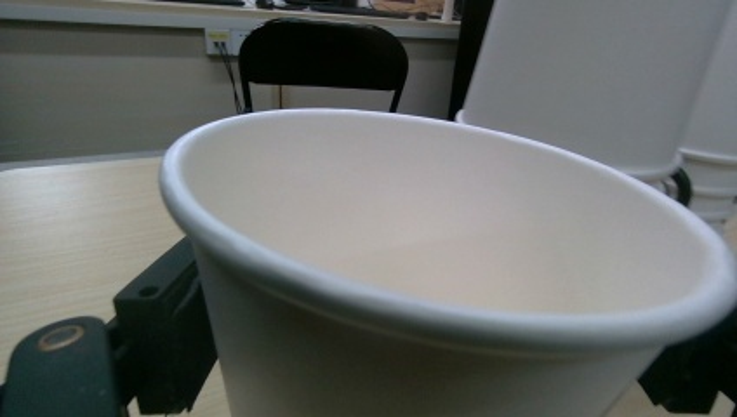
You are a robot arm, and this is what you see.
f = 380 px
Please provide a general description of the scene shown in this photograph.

A large white paper cup with a rolled rim fills the foreground, positioned between the black jaws of a gripper above a light wood-coloured table. More white cups stand to the right. A black chair and a pale wall with an electrical socket are visible in the background.

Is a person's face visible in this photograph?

No, none is visible.

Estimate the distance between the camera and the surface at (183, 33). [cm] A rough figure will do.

124 centimeters

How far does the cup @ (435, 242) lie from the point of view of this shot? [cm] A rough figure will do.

10 centimeters

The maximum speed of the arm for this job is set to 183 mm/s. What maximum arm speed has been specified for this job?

The maximum arm speed is set to 183 mm/s.

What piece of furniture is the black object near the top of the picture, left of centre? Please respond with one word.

Chair

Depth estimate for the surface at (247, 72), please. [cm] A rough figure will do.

97 centimeters

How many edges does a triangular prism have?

A triangular prism has nine edges.

